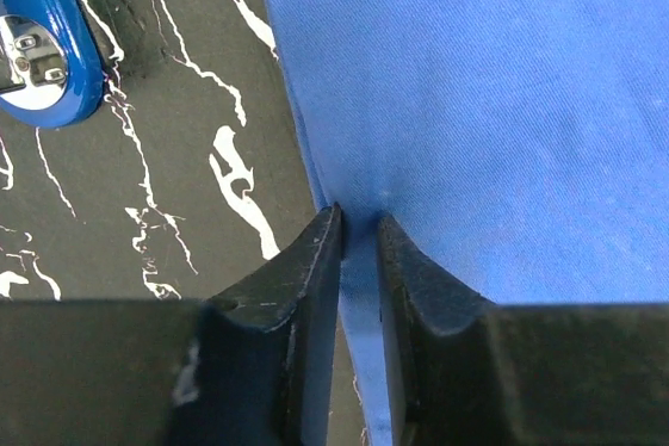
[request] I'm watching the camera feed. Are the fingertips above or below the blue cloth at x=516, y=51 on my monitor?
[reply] In the frame, the fingertips are below the blue cloth at x=516, y=51.
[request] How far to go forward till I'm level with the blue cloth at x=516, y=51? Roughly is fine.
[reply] That'd be 2 centimetres.
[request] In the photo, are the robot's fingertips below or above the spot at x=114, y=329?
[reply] The robot's fingertips appear above the spot at x=114, y=329 in the photo.
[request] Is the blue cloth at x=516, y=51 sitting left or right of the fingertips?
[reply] The blue cloth at x=516, y=51? right.
